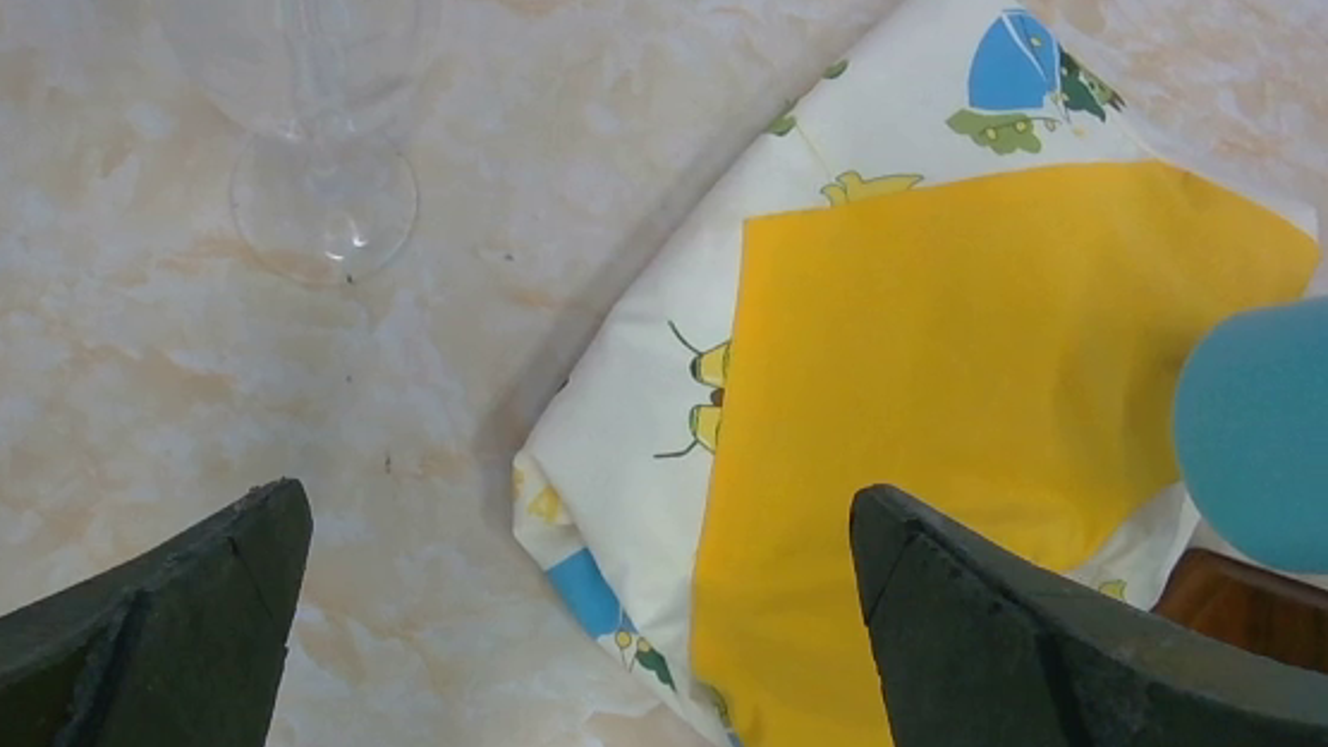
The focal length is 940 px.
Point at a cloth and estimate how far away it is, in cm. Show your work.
Pixel: (975, 345)
Edge pixels: (740, 299), (1089, 555)
Apparent span = √((1089 − 740)² + (555 − 299)²) = 433 px
Real span ≈ 15.4 cm
Distance from the camera = focal length × real span / apparent span = 940 × 15.4 / 433 = 33.4 cm
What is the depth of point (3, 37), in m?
0.342
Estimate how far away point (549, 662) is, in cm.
33.1
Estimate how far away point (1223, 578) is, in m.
0.377
